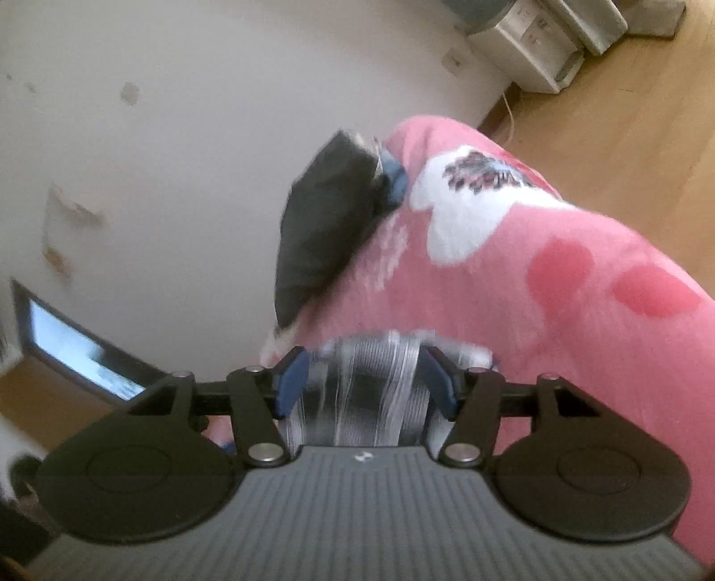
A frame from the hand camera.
(1) Distance of pixel [87, 166] relative to pixel [286, 138]? I need it in mm. Just the number.
Solution: 957
(2) Estimate the camera's range to pixel [283, 9]. I need it in mm. Just the number.
Solution: 883
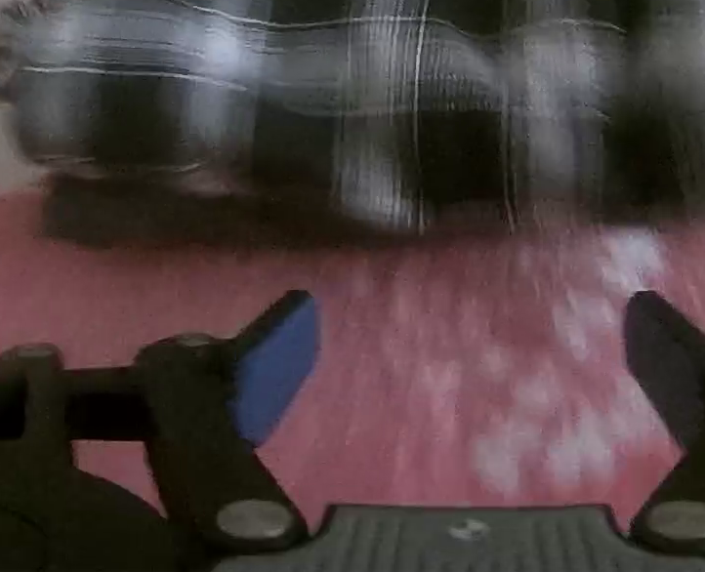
(3) Distance of pixel [550, 92] relative to pixel [394, 482]? I need it in mm. Just the number.
Solution: 137
(4) Estimate the camera's range to pixel [502, 234]. I need it in mm. Just the number.
Solution: 276
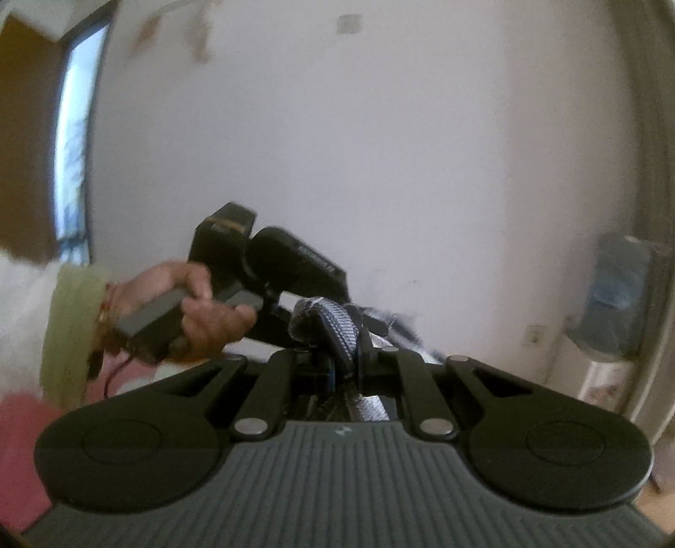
(5) Distance of pixel [499, 358] relative to pixel [573, 278]? I need it in mm. Just the number.
Solution: 408
(6) Estimate the camera's range to pixel [499, 358]. I need it in mm. Just the number.
Solution: 1047
